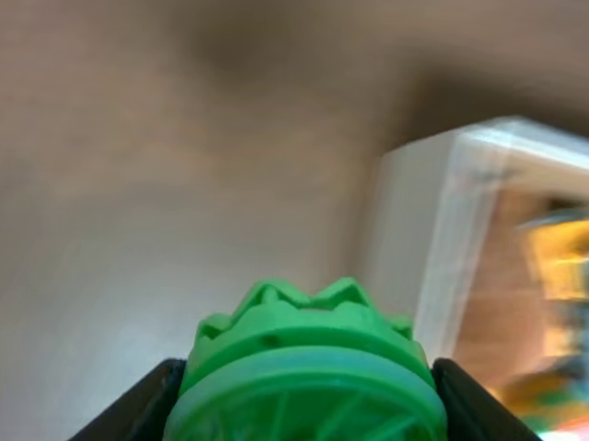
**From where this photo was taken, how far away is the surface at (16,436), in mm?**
243

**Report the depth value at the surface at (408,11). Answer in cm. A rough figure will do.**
28

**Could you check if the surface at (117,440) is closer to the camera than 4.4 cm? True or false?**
False

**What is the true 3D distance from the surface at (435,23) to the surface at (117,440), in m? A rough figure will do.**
0.29

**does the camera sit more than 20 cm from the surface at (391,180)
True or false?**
True

